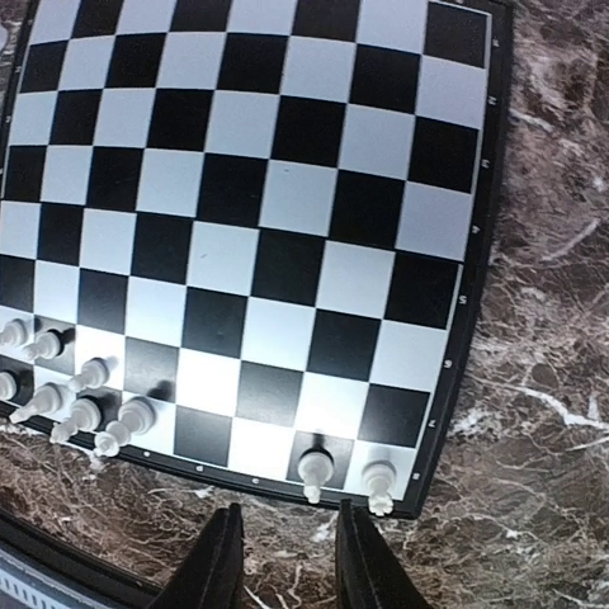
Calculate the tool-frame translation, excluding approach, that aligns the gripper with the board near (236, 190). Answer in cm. Left: 2.5 cm and up: 5.1 cm.
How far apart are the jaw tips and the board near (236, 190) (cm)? Roughly 14.9 cm.
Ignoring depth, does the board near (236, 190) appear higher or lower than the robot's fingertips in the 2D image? Higher.
